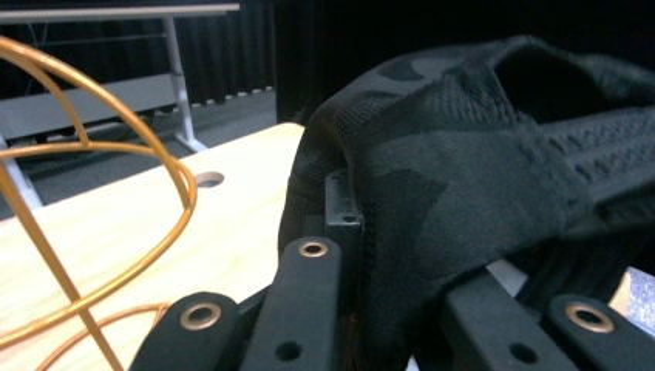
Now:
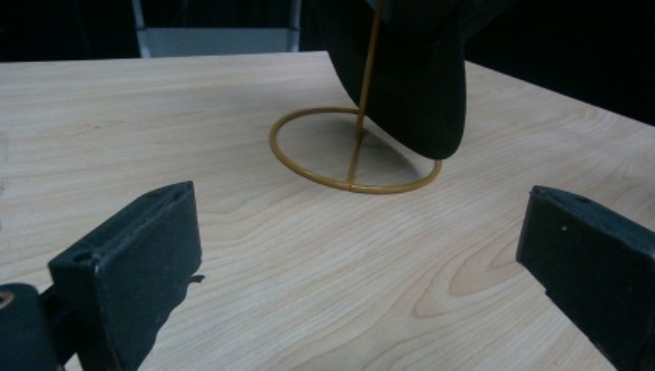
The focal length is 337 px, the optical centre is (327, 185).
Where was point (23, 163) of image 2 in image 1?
out of view
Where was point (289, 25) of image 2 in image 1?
[172, 70]
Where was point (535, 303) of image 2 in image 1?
out of view
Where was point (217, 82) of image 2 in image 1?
out of view
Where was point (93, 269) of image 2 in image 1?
on the gripper
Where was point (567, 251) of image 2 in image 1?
on the gripper
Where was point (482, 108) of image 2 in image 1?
hidden
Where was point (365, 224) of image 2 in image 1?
out of view
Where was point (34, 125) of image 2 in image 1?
out of view
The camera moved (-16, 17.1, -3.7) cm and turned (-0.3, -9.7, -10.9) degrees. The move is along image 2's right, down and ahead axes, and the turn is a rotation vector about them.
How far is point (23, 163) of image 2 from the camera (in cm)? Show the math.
In image 1: out of view, so can't triangulate
Depth by eye ≈ 23.7 cm
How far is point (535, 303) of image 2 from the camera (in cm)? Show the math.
In image 1: out of view, so can't triangulate
Depth by eye ≈ 18.5 cm
